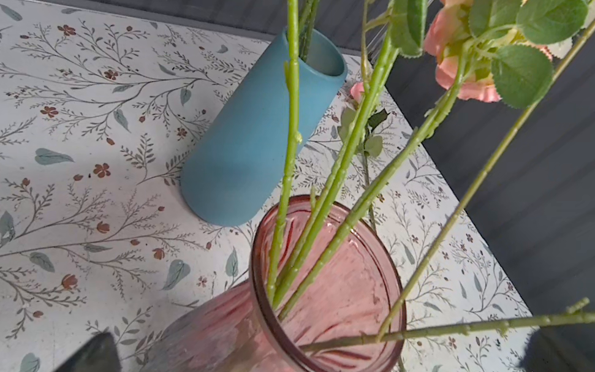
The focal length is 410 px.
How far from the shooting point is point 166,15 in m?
0.642

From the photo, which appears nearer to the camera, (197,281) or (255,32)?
(197,281)

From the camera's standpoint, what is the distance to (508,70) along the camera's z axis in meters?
0.207

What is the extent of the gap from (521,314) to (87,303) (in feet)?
2.089

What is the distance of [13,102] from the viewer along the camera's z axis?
42.4 cm

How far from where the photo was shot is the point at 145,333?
1.271 feet

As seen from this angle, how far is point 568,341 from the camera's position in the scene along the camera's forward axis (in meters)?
0.722

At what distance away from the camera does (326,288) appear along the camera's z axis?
277mm

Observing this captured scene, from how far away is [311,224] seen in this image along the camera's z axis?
254mm

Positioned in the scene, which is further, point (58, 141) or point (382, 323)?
point (58, 141)

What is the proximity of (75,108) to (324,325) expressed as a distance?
35.6cm

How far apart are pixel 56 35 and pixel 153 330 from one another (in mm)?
343

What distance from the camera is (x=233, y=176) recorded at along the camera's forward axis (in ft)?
1.371

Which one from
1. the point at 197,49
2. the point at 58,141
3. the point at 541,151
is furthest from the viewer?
the point at 541,151

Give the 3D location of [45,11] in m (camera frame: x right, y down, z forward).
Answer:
(-0.309, -0.204, 0.500)

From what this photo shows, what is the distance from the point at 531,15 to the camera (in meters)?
0.195

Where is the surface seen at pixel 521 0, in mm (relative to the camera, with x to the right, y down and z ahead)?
(119, -93, 202)

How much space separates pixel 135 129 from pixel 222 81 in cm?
16.9

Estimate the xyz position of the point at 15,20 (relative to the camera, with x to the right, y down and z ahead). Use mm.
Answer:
(-324, -181, 470)

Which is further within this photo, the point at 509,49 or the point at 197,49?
the point at 197,49

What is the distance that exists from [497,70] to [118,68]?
0.456 meters

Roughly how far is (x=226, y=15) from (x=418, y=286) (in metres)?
0.507

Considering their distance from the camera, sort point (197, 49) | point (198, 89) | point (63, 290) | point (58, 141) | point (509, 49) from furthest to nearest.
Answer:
point (197, 49), point (198, 89), point (58, 141), point (63, 290), point (509, 49)
